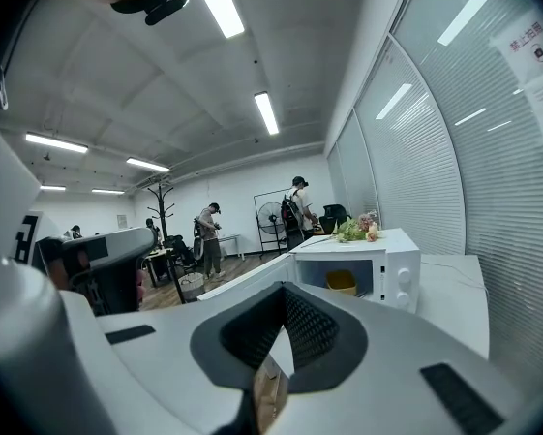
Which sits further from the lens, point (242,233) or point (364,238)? Point (242,233).
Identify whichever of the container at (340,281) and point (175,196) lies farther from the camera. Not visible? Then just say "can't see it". Point (175,196).
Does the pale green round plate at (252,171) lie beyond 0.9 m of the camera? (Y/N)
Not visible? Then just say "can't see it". can't see it
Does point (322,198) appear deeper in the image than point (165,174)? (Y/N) N.
